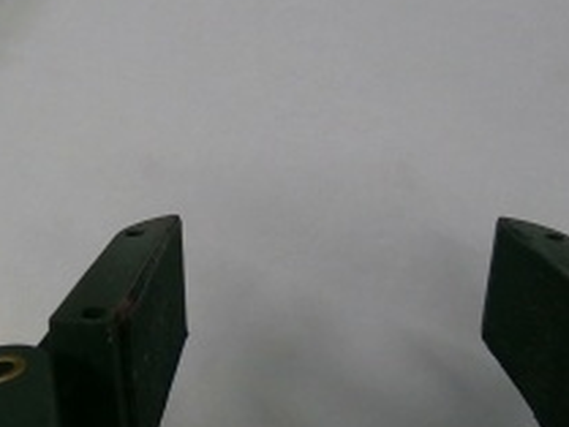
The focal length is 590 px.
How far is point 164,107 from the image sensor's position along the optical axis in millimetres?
167

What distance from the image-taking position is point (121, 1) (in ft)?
0.650

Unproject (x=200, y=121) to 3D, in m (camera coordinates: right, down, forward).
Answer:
(-0.023, -0.025, 0.162)

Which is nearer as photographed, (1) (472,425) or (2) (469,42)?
(1) (472,425)

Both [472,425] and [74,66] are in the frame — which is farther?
[74,66]

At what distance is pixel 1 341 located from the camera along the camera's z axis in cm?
13.1

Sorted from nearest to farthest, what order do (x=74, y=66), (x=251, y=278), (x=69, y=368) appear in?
1. (x=69, y=368)
2. (x=251, y=278)
3. (x=74, y=66)

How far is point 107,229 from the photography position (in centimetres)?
14.5

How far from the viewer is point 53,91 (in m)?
0.176

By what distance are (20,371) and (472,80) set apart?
135 mm

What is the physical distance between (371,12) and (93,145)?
0.090 meters

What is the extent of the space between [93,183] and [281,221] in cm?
5.1

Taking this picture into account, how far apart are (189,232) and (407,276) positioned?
0.052 meters

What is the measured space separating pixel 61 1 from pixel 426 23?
0.121 m

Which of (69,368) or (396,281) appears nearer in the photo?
(69,368)

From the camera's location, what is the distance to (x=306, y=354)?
12.1cm

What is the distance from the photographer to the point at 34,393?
0.060 metres

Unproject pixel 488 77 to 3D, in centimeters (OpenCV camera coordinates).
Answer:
(5.5, -3.6, 16.0)

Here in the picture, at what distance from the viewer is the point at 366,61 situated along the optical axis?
16.8 centimetres

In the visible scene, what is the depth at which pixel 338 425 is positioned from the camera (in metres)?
0.112

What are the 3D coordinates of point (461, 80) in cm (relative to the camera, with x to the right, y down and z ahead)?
(4.8, -3.6, 16.0)

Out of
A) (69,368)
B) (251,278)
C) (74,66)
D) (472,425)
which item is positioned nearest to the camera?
(69,368)

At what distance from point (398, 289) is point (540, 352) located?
0.153 ft
